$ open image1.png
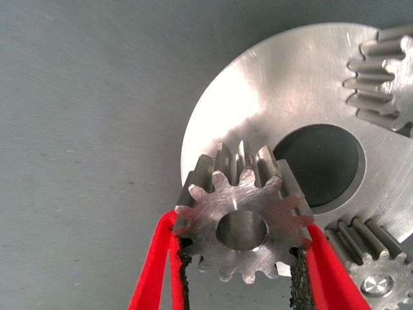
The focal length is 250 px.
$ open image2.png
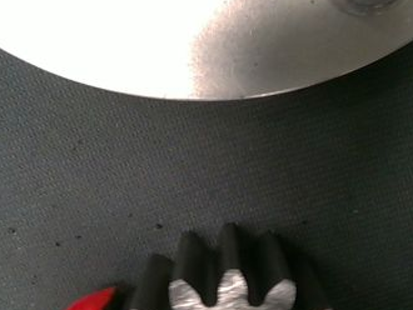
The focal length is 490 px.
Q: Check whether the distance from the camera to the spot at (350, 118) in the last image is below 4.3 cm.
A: no
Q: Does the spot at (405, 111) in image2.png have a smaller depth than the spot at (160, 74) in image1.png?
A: yes
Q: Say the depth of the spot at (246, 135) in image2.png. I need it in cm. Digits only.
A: 9.3
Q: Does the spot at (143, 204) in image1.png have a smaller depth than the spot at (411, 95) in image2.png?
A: no
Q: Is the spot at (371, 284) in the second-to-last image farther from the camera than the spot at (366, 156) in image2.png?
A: yes
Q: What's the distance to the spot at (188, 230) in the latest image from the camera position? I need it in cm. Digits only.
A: 9.6
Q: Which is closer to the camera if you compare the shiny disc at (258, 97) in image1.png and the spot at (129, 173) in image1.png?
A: shiny disc at (258, 97) in image1.png
